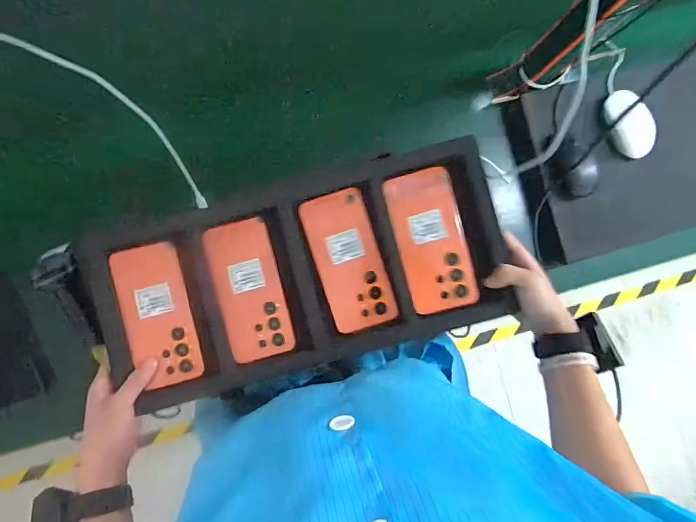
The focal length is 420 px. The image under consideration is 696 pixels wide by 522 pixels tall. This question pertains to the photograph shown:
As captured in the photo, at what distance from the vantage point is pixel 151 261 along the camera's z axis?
0.504 m

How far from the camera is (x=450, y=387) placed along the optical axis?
0.396m

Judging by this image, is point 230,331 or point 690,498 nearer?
point 230,331

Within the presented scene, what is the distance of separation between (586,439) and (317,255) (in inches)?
14.42

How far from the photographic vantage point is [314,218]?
0.516 m

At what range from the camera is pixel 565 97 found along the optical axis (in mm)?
660

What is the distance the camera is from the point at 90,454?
0.447m

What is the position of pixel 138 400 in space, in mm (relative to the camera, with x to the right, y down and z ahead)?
(-243, 161, 481)

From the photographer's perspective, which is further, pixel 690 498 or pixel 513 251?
pixel 690 498

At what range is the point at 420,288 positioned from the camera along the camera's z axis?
0.513 m

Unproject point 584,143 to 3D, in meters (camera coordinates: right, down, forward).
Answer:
(0.375, -0.187, 0.659)

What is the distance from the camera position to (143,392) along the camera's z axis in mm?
485

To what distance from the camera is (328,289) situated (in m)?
0.520

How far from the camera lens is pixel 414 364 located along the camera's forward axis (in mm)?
429

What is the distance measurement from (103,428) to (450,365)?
0.399 metres

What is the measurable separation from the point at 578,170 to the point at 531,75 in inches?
6.70

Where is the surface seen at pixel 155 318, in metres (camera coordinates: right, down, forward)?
(-0.235, 0.070, 0.508)

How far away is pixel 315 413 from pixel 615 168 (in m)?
1.160

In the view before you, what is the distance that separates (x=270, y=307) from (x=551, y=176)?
507 mm

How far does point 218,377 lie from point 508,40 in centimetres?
64.5
